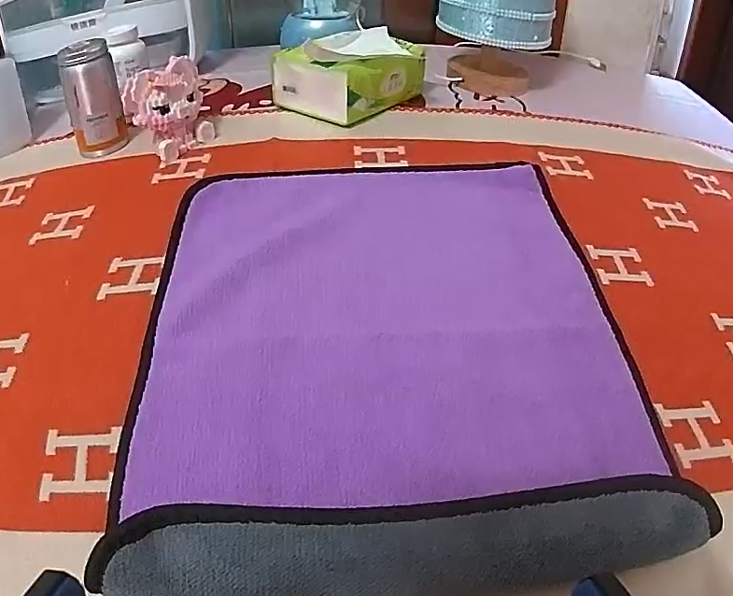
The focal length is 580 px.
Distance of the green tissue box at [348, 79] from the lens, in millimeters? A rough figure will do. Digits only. 509
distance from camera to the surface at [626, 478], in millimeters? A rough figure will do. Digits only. 244
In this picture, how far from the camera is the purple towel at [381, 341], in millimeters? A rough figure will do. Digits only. 329
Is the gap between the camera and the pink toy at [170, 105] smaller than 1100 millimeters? yes
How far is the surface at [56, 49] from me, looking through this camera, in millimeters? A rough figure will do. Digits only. 580
